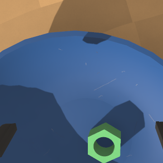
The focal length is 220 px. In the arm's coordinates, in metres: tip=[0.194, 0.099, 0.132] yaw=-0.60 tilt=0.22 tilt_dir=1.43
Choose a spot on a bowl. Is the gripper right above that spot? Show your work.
Bowl: pixel (81, 99)
Going straight down, the gripper lands at: (97, 97)
Offset right in the picture ≈ -0.013 m
Offset up in the picture ≈ -0.002 m
Picture right, in the arm's axes = (cos(yaw), sin(yaw)) = (cos(-0.60), sin(-0.60)) = (0.825, -0.565)
Picture up, in the arm's axes = (-sin(yaw), cos(yaw)) = (0.565, 0.825)
Move = offset right × picture right + offset up × picture up = -0.013 × (0.825, -0.565) + (-0.002) × (0.565, 0.825) = (-0.012, 0.006) m
Goal = tip + move = (0.194, 0.099) + (-0.012, 0.006) = (0.182, 0.105) m
Length of the move = √((-0.012)² + 0.006²) = 0.013 m
Lined up (within 0.02 m)? 0.013 < 0.02, so yes
